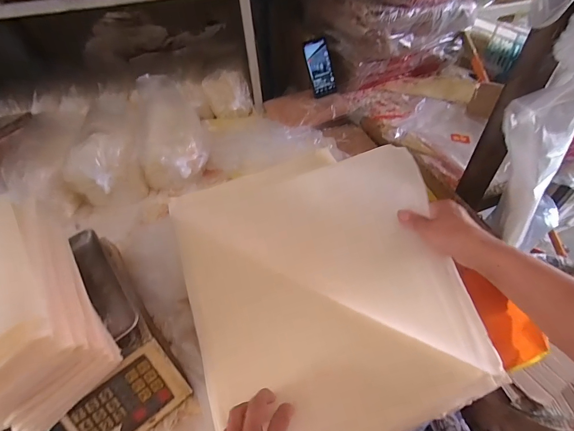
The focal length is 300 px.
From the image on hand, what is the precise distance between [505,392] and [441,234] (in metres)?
0.63

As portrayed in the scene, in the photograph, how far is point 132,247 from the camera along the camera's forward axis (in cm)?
61.6

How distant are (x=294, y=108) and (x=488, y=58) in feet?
2.39

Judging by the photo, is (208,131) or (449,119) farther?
(208,131)

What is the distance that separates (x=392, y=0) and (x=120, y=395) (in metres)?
0.97

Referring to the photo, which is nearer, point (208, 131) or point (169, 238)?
point (169, 238)

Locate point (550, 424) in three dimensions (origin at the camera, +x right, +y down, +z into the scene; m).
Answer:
(0.610, 0.483, 0.697)

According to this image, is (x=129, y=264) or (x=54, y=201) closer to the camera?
(x=129, y=264)

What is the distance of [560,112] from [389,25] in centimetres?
54.6

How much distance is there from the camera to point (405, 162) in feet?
1.38

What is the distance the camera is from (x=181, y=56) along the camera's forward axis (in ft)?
3.28

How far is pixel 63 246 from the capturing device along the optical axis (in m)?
0.44

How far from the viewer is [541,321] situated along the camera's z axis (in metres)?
0.30

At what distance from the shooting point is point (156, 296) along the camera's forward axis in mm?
541

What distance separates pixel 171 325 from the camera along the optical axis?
51.5 cm

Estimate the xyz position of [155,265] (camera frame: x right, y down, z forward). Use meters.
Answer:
(-0.252, 0.095, 0.574)

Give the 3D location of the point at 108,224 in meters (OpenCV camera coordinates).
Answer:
(-0.406, 0.021, 0.685)

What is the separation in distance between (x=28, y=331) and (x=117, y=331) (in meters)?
0.14

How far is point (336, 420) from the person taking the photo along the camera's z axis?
0.36 m

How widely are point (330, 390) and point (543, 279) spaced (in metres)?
0.26

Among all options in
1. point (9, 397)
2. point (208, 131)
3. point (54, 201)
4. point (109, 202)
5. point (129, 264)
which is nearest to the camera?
point (9, 397)

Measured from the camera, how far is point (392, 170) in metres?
0.43

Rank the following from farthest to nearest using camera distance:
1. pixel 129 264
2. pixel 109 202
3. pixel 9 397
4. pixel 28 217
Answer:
pixel 109 202
pixel 129 264
pixel 28 217
pixel 9 397
